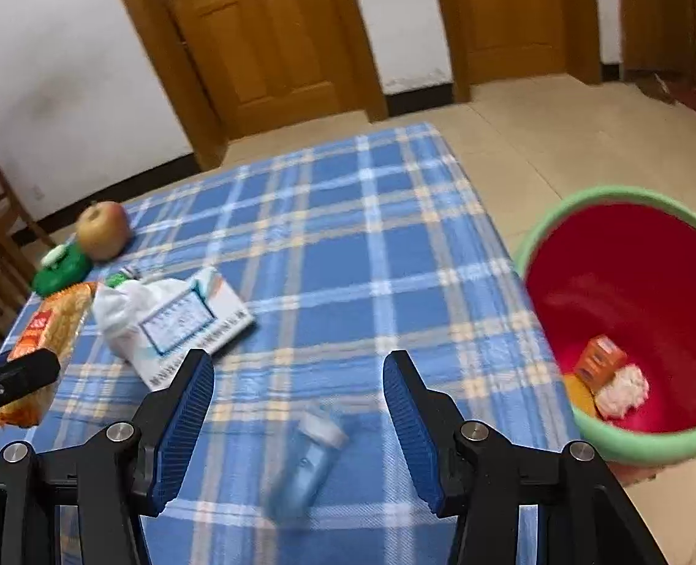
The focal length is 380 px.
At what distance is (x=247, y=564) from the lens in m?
0.150

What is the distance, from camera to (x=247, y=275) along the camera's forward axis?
0.306 meters

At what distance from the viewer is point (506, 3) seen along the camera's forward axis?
4.862ft

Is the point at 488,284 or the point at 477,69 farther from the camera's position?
the point at 477,69

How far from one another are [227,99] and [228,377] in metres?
1.985

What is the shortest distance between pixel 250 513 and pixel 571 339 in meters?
0.415

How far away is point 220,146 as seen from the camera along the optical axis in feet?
6.117

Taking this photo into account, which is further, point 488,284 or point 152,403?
point 488,284

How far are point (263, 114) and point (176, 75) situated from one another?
544 millimetres

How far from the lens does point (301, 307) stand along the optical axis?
0.269 metres

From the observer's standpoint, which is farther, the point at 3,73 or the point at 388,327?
the point at 3,73

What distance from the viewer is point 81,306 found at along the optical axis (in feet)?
0.571

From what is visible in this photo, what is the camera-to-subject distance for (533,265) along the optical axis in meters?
0.295

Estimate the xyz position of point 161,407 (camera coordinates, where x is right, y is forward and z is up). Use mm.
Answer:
(-45, 82, -32)

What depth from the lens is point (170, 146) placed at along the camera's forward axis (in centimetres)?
169.7

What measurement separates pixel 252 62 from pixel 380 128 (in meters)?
0.760

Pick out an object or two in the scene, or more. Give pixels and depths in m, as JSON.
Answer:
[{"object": "small blurred bottle", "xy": [307, 460], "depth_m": 0.190}, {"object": "tiled floor", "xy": [586, 129], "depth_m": 1.335}]

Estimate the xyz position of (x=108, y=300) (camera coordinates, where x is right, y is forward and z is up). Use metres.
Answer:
(-0.166, 0.228, -0.015)
